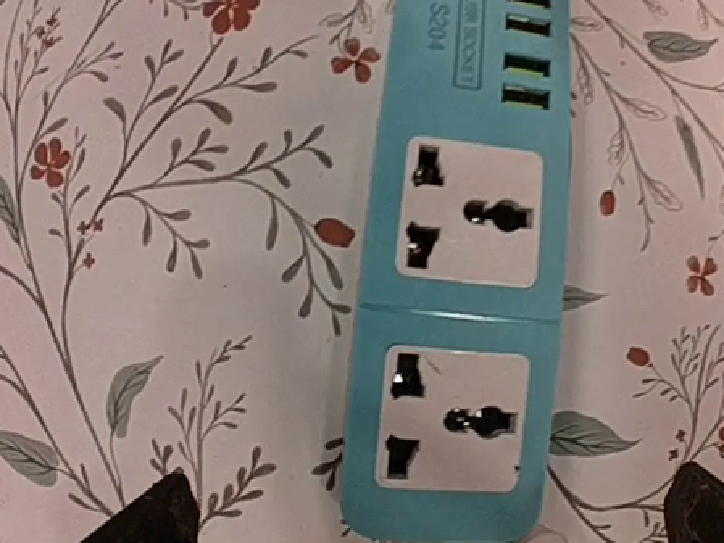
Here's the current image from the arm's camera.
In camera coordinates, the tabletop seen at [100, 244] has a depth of 15.5 centimetres.
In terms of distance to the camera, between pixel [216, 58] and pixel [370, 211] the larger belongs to pixel [216, 58].
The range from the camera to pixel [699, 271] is 15.7 centimetres.
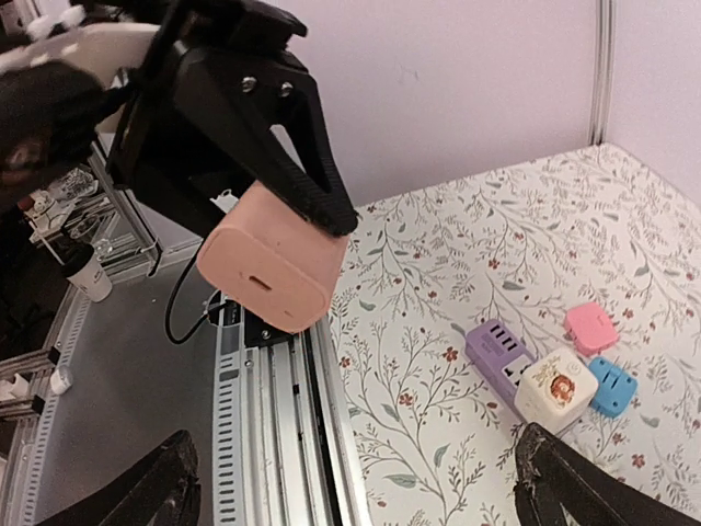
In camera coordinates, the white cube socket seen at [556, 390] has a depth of 27.3 centimetres.
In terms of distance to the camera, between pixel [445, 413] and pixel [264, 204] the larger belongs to pixel [445, 413].
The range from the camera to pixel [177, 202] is 12.9 centimetres.
